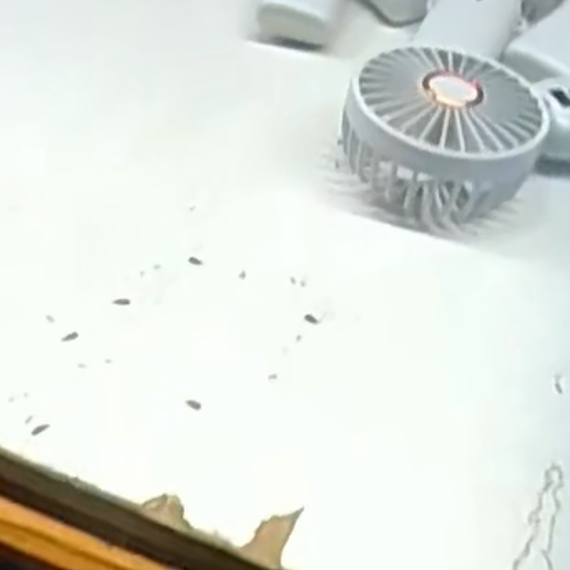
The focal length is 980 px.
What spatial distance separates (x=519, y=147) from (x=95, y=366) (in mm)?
203

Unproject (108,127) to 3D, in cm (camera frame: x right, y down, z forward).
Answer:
(-11.4, -10.3, 62.9)

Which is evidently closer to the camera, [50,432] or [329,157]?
[50,432]

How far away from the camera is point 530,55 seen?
1.735 ft

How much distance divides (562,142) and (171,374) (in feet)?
0.717

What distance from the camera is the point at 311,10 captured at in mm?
559

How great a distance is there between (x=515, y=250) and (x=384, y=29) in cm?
19.4

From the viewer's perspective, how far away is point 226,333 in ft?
1.303

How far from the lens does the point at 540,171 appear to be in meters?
0.476

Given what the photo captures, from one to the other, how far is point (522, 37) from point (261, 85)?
143 mm

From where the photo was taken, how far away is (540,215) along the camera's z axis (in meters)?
0.465

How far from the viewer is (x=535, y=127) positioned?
0.441m

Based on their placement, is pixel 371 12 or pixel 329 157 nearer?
pixel 329 157

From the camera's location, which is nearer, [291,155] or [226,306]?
[226,306]

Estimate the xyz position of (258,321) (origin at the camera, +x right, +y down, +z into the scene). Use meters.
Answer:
(-0.011, 0.015, 0.403)

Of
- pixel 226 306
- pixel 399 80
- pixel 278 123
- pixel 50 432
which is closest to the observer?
pixel 50 432

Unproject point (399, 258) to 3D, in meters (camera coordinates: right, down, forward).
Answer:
(0.049, -0.012, 0.432)

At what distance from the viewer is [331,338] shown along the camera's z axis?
0.400 meters

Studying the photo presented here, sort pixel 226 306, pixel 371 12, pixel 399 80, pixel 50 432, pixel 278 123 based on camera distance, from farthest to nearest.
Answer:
pixel 371 12, pixel 278 123, pixel 399 80, pixel 226 306, pixel 50 432

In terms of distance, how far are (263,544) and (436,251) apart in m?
0.162

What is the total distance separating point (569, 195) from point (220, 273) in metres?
0.177

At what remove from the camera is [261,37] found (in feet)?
1.818

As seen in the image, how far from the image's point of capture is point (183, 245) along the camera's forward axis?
0.427 m
